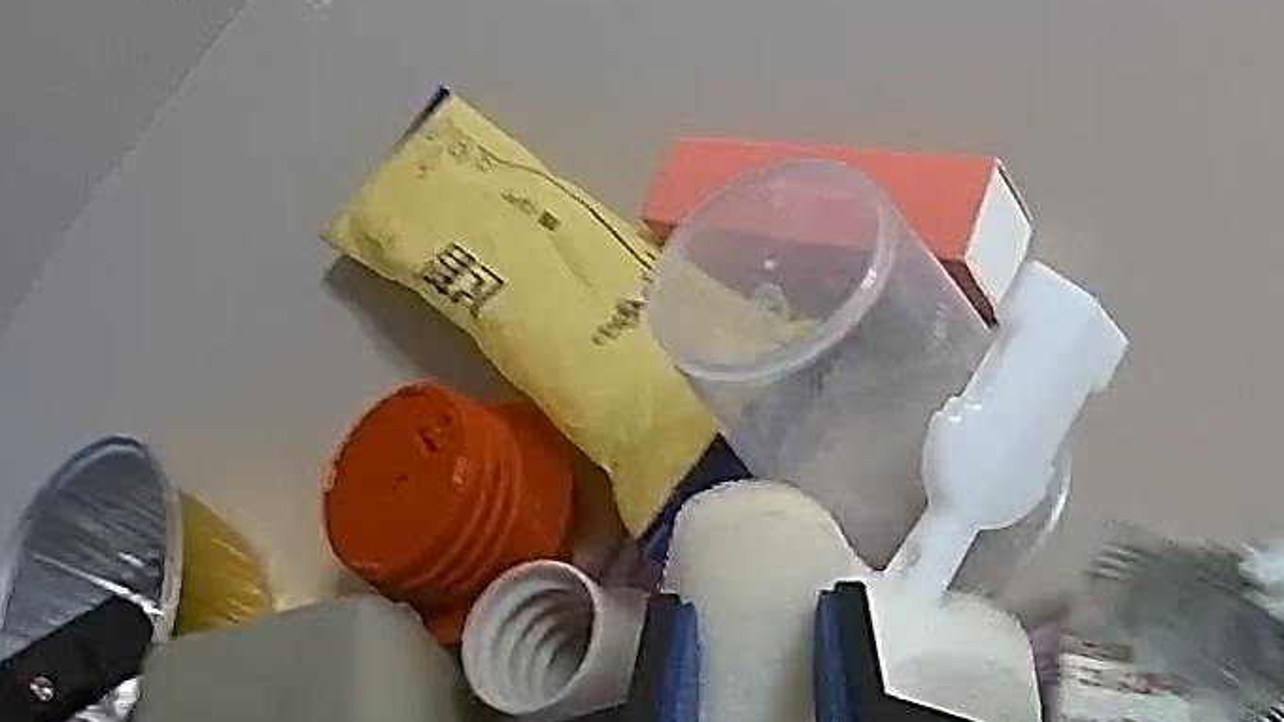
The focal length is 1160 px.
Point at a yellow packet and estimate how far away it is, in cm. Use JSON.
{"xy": [520, 257], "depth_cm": 21.1}
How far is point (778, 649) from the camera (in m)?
0.118
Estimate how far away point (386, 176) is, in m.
0.256
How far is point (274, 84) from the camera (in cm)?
35.1
